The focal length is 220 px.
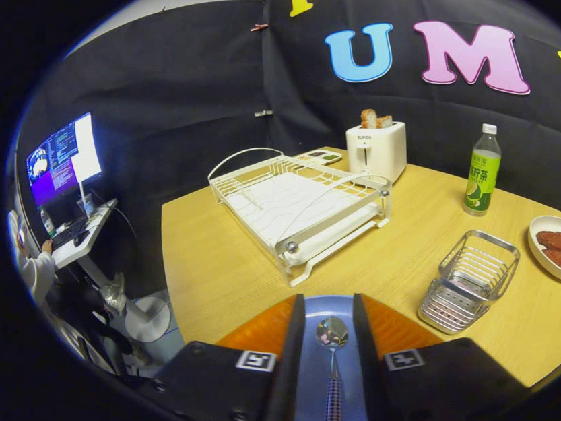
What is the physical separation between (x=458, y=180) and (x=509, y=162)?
7.61 inches

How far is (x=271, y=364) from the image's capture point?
0.064 meters

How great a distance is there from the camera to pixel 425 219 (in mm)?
354

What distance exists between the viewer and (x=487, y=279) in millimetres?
187

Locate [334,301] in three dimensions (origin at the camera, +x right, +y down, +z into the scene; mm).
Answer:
(56, 120, 227)

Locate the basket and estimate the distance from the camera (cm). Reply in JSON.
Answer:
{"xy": [469, 280], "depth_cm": 20.4}

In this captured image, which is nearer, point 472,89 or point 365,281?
point 365,281

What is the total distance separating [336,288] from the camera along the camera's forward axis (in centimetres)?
27.9

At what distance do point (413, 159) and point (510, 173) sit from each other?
34.7 cm

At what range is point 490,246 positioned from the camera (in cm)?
23.3

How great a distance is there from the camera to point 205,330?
0.824 ft

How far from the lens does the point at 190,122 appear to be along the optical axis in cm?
89.6

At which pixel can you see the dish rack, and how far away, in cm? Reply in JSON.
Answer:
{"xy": [299, 209], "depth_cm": 47.5}

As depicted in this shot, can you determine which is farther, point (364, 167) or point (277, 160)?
point (277, 160)

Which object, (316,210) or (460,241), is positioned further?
(316,210)

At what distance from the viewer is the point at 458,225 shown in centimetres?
30.6

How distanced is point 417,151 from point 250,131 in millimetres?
800

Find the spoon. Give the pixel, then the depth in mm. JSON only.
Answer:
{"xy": [333, 361], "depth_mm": 166}

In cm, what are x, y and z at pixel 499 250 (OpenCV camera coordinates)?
(34.6, 7.9, 21.8)

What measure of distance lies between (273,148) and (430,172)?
0.836 metres
